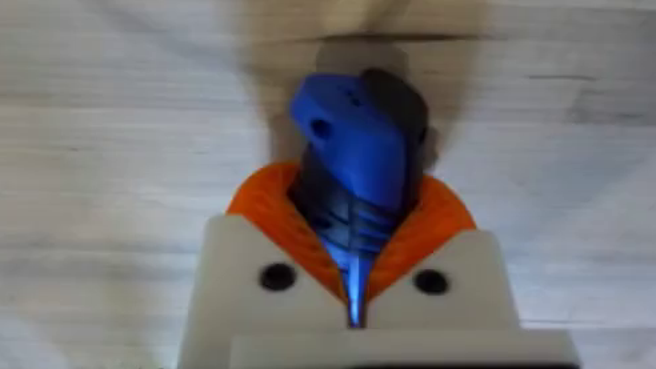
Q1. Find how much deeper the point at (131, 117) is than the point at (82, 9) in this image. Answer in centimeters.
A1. Close to 3 centimeters.

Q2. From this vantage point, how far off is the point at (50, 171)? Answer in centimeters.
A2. That's 22 centimeters.

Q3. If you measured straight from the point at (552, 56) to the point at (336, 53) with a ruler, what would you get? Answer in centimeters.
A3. They're about 8 centimeters apart.

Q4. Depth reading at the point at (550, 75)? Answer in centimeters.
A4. Its depth is about 17 centimeters.

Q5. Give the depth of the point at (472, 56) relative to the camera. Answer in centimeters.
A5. It's roughly 17 centimeters from the lens.

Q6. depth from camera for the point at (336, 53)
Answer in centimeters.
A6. 17 centimeters from the camera.

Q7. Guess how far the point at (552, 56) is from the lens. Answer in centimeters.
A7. Close to 17 centimeters.

